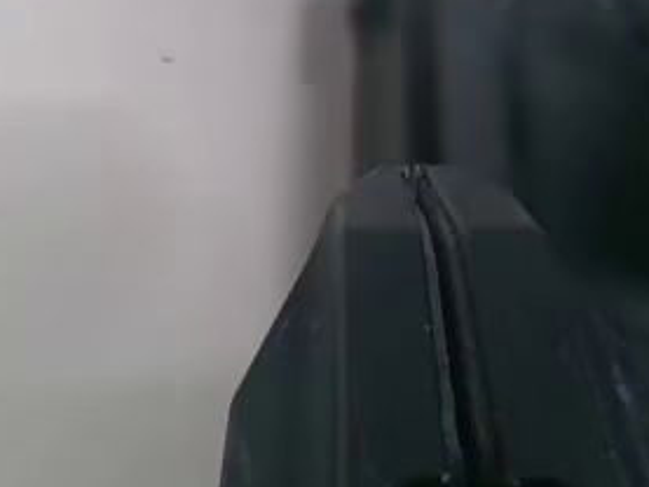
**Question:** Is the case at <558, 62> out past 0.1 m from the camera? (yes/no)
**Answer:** Yes.

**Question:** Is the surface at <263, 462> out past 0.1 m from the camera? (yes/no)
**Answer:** No.

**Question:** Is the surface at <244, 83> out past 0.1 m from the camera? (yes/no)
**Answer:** Yes.

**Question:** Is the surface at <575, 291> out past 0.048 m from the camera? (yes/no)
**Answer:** Yes.

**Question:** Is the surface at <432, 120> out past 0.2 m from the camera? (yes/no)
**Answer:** No.

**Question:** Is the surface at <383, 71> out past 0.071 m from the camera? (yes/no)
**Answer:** Yes.

